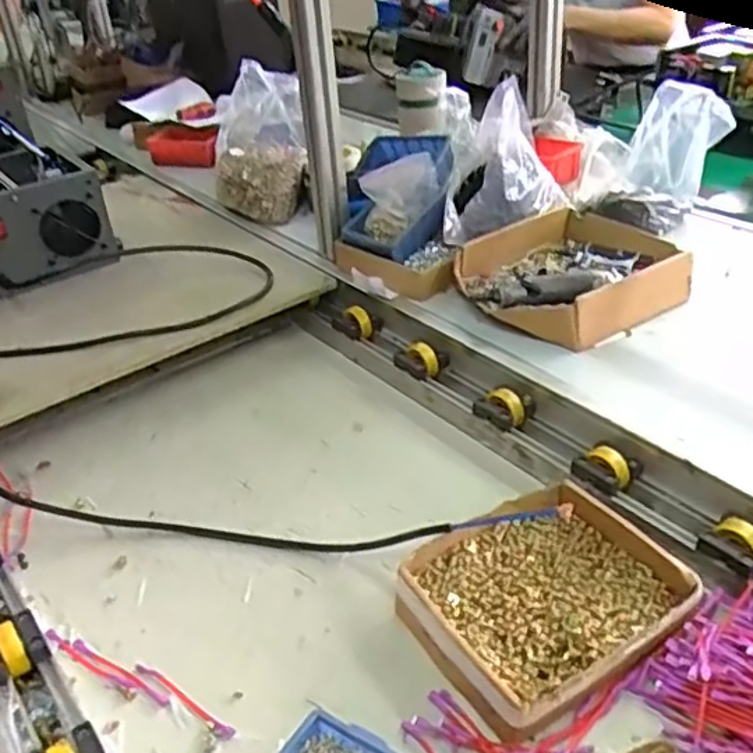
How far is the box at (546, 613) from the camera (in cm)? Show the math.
Edges: (444, 678), (637, 528)
Actual size ≈ 22.3 cm
Size in pixels = √((637 - 444)² + (678 - 528)²) = 244 px
Focal length ≈ 800 px
Distance from the camera = focal length × actual size / size in pixels = 800 × 22.3 / 244 = 73.1 cm
